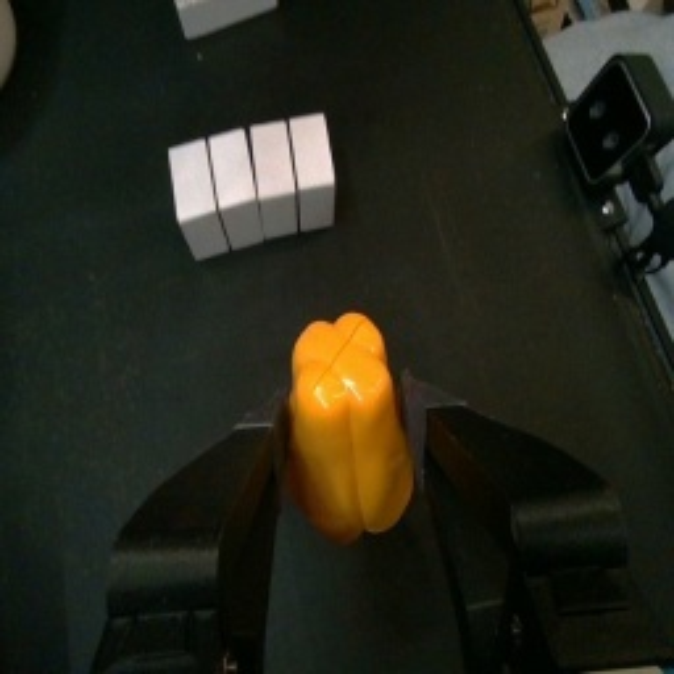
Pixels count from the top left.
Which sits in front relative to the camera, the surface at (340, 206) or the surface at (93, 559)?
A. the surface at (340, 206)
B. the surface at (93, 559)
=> B
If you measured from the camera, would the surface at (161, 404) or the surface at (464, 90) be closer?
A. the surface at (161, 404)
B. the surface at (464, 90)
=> A
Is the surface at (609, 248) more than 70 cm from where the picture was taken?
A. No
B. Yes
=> A
